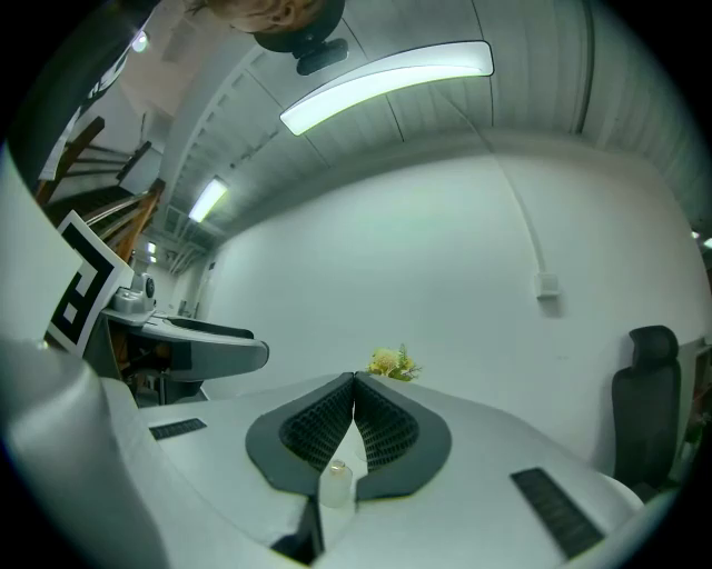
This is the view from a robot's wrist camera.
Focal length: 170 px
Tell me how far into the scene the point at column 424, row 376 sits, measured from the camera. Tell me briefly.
Somewhere near 22.1 inches.
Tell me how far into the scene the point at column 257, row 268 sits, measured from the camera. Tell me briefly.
Somewhere near 54.3 inches.
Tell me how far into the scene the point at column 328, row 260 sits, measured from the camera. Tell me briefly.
Somewhere near 39.3 inches.
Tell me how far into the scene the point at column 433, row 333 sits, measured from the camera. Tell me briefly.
Somewhere near 23.9 inches.
